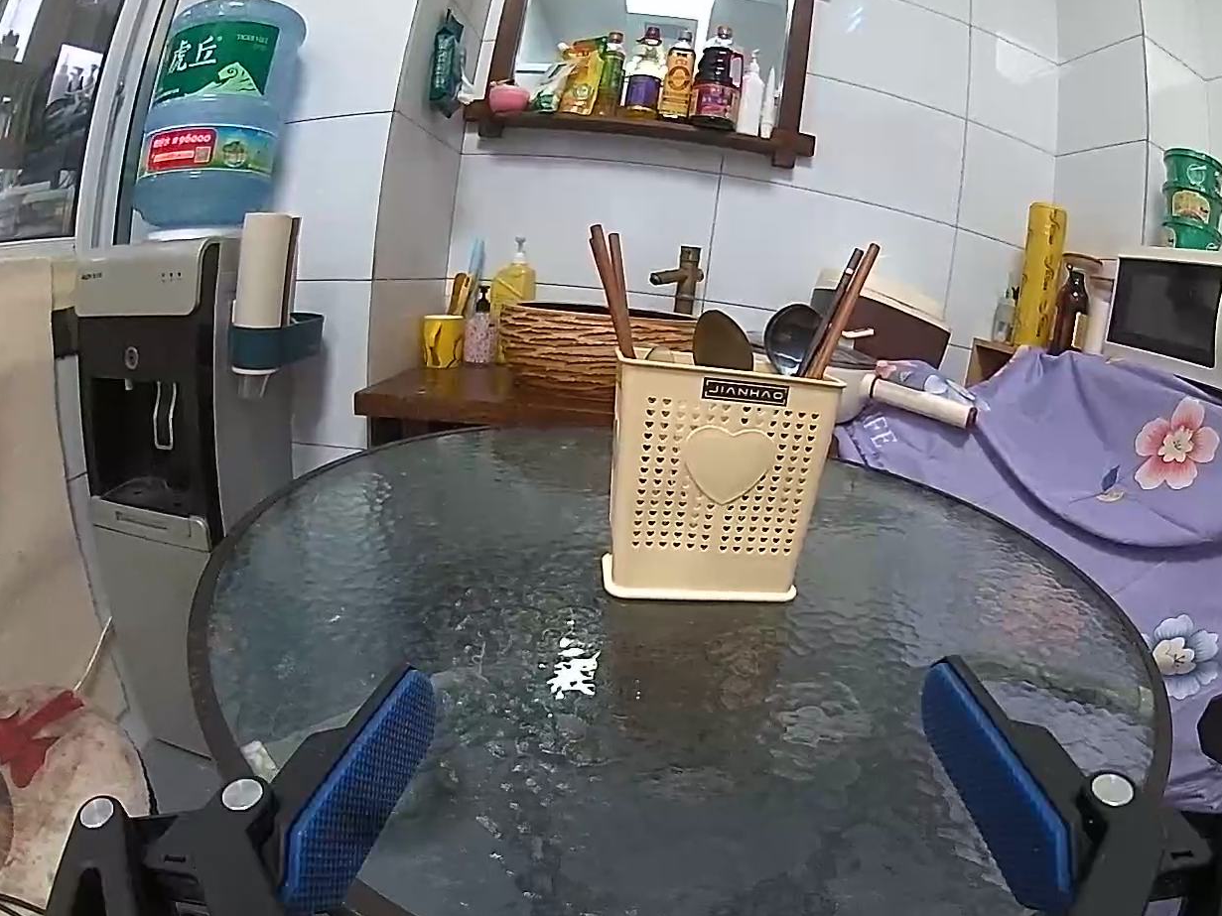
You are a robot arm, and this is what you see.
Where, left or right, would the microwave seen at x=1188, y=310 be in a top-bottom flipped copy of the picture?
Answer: right
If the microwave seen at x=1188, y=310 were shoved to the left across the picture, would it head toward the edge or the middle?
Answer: the middle
